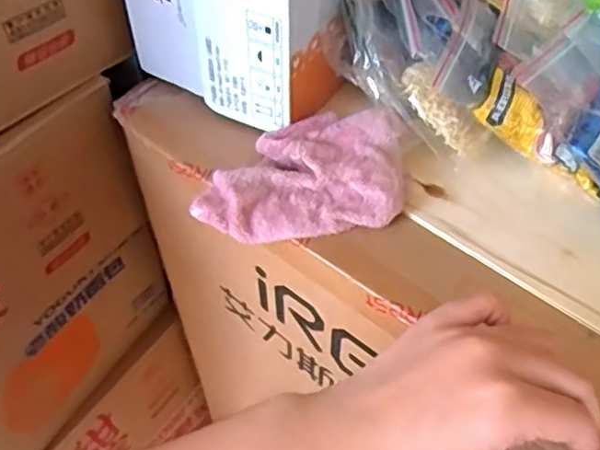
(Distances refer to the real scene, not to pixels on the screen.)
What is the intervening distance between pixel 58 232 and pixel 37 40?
189mm

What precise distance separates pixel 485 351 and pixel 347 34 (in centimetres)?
36.9

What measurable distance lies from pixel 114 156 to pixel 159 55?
12.1cm

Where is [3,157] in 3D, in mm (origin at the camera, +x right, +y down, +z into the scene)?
(-255, -58, 564)

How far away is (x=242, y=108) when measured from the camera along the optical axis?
0.573m

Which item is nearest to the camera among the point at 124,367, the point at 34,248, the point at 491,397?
the point at 491,397

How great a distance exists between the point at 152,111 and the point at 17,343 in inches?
11.66

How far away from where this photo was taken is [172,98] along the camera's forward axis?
62.2cm

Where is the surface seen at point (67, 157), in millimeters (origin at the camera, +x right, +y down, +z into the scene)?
(-217, -63, 612)

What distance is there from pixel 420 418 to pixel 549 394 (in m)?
0.054

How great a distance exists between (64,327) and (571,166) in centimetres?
58.7

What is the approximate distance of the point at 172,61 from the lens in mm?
599

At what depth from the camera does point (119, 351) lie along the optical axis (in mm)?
885

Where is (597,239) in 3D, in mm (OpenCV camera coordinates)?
(239, 12, 507)

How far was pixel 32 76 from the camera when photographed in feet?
1.859

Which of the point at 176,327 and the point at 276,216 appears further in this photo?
the point at 176,327

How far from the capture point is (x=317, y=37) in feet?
1.765

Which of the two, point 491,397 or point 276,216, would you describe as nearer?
point 491,397

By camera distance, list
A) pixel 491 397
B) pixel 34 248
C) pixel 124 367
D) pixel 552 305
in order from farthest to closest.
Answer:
pixel 124 367, pixel 34 248, pixel 552 305, pixel 491 397

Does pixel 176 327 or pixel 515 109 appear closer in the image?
pixel 515 109

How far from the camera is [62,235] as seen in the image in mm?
655

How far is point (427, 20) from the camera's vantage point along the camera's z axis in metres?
0.504

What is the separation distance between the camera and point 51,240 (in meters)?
0.646
